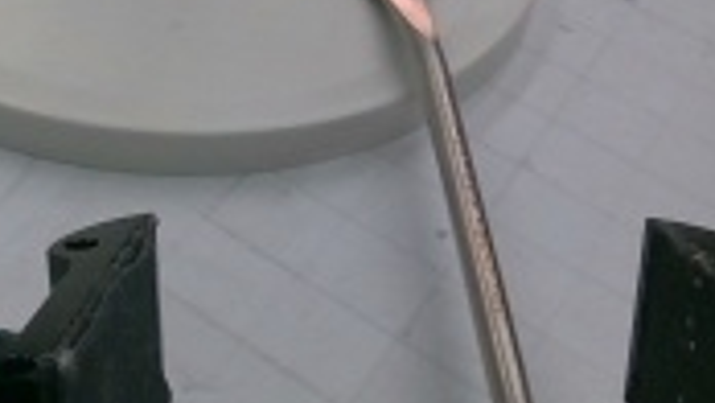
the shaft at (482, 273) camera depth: 18.4 centimeters
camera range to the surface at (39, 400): 6.9 centimeters
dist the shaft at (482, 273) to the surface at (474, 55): 6.0 centimeters
